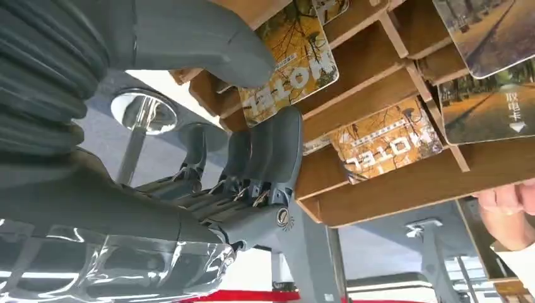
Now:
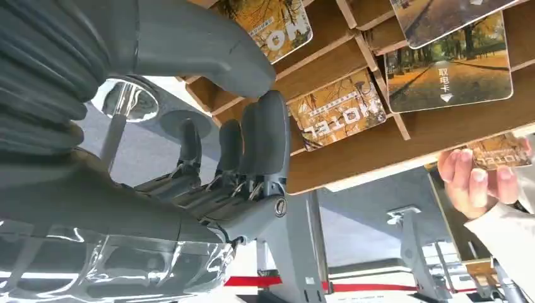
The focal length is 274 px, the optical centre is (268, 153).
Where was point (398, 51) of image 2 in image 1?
[456, 78]
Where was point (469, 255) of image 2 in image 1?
[498, 273]
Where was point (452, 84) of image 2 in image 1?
[524, 111]
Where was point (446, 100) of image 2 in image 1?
[518, 129]
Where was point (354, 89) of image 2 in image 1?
[402, 116]
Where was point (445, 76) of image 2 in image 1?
[514, 101]
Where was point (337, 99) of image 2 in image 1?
[382, 128]
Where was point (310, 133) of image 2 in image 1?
[353, 164]
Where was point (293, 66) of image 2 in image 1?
[338, 95]
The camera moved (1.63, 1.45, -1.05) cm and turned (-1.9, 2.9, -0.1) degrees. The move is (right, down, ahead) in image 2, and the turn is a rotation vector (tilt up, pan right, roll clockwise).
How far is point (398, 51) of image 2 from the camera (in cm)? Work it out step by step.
Same point in image 1: (456, 78)
Lens distortion: small
With the camera's turn undone = (456, 78) rotated by (1.9, -2.9, 0.1) degrees = (438, 71)
Disparity in x = 438 - 398 = 40 px
Pixels from centre = 438 - 268 = 170 px
Depth = (focal length × move right - pixels from centre × move ahead) / disparity = (274 × 1.63 - 170 × (-1.05)) / 40 = (446.62 - (-178.5)) / 40 = 625.12 / 40 = 15.6 cm
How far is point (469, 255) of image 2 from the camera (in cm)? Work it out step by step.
Same point in image 1: (498, 273)
Lens distortion: small
With the camera's turn undone = (498, 273) rotated by (1.9, -2.9, 0.1) degrees = (472, 258)
Disparity in x = 472 - 469 = 3 px, too small to triangulate
Estimated depth ≈ 196.2 cm
